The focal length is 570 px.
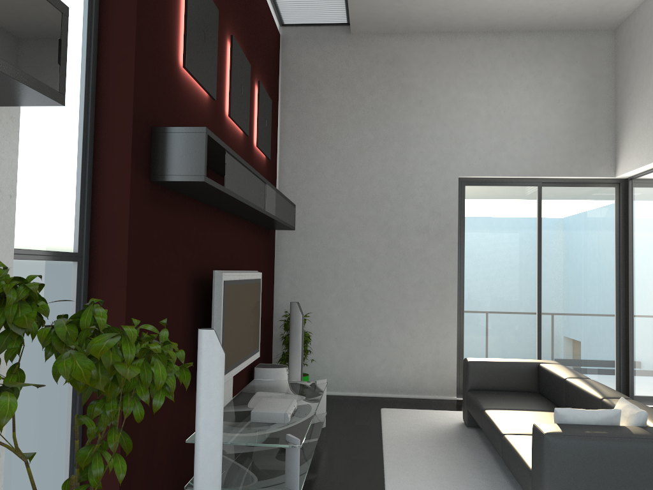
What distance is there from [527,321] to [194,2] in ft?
17.2

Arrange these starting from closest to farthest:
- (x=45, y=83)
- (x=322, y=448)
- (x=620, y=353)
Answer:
(x=45, y=83) → (x=322, y=448) → (x=620, y=353)

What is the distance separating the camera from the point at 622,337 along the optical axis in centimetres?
677

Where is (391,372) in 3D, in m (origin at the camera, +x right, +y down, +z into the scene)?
(0.80, 1.56, 6.88)

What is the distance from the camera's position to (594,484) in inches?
118

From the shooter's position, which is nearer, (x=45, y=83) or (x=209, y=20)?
(x=45, y=83)

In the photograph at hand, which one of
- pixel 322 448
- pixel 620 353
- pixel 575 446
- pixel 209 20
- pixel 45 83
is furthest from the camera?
pixel 620 353

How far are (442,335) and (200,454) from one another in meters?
4.27

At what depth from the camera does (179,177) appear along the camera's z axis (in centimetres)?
309

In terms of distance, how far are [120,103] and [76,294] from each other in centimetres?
98

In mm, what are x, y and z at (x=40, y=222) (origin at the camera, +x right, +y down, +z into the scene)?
(-1241, -98, 2454)

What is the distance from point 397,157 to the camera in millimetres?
7003

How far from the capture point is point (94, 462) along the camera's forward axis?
1.20 metres

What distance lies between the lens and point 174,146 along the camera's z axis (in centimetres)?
310

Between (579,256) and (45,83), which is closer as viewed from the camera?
(45,83)

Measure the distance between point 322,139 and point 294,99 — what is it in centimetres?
63

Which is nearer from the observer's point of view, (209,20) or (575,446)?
(575,446)

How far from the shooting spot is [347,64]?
280 inches

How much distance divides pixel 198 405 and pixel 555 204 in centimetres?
535

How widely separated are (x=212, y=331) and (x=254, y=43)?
3.54m

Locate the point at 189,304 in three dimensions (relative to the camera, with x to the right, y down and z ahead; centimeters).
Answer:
(-92, 40, 380)

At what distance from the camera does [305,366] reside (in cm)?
697

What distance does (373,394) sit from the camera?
270 inches
